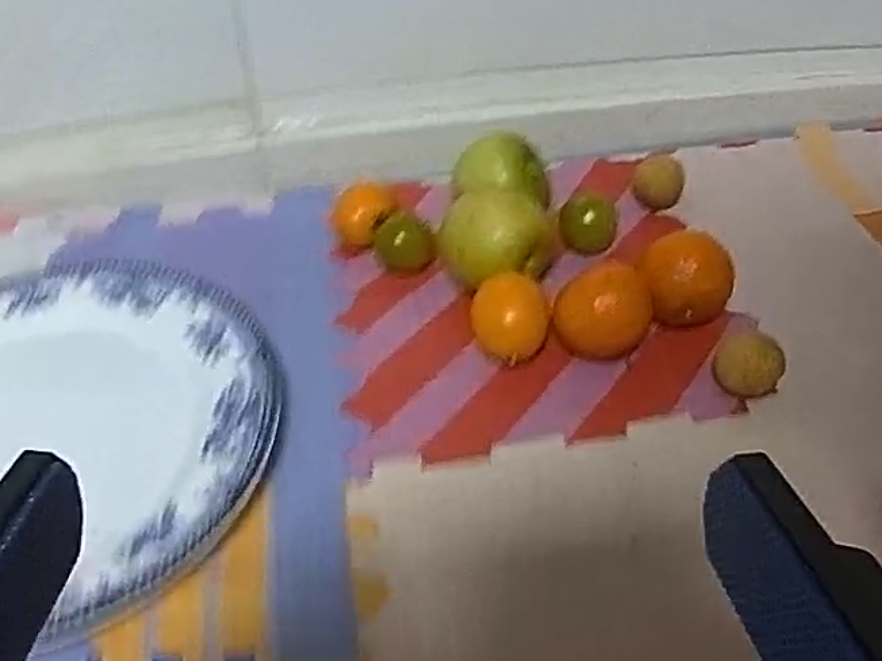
the small orange at (601,316) width across:
0.04 meters
the yellowish fruit at (660,176) camera distance:
0.42 meters
